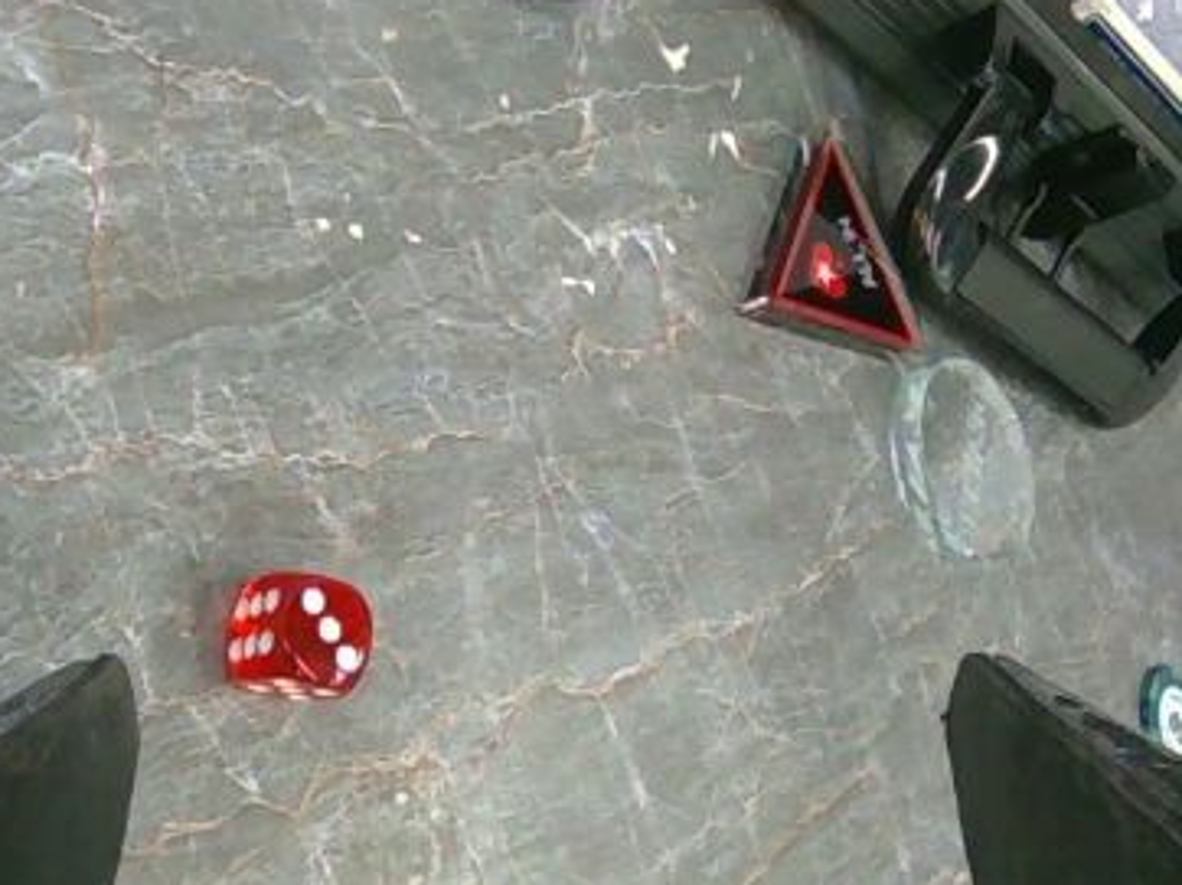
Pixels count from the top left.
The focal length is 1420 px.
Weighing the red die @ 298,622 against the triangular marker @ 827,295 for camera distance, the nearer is the red die.
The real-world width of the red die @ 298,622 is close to 2.2 centimetres.
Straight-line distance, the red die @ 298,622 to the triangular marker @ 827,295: 18.5 centimetres.
